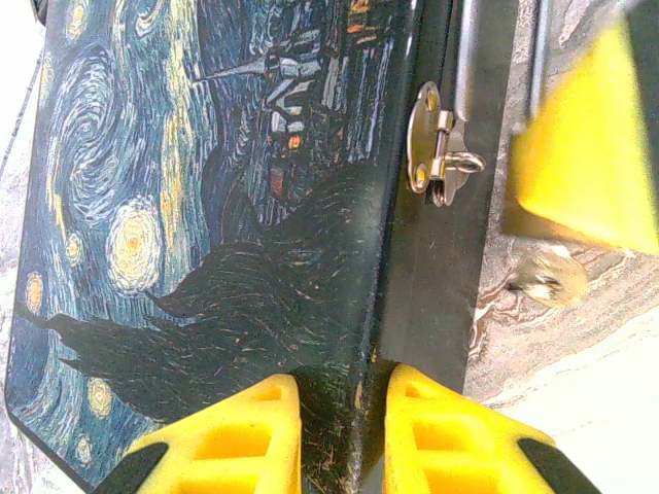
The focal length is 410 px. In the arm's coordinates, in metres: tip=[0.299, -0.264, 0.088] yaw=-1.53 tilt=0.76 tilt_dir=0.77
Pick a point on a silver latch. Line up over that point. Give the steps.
Silver latch: pixel (440, 167)
Going straight down, the gripper lands at: (340, 399)
Offset right in the image ≈ 0.022 m
Offset up in the image ≈ 0.052 m
Image right, in the arm's axes = (cos(yaw), sin(yaw)) = (cos(-1.53), sin(-1.53)) = (0.041, -0.999)
Image up, in the arm's axes = (-sin(yaw), cos(yaw)) = (0.999, 0.041)
Move = offset right × image right + offset up × image up = 0.022 × (0.041, -0.999) + 0.052 × (0.999, 0.041) = (0.053, -0.020) m
Goal = tip + move = (0.299, -0.264) + (0.053, -0.020) = (0.352, -0.284) m
Distance to move = √(0.053² + (-0.020)²) = 0.057 m
Already lined up (within 0.02 m)? 0.057 ≥ 0.02, so no
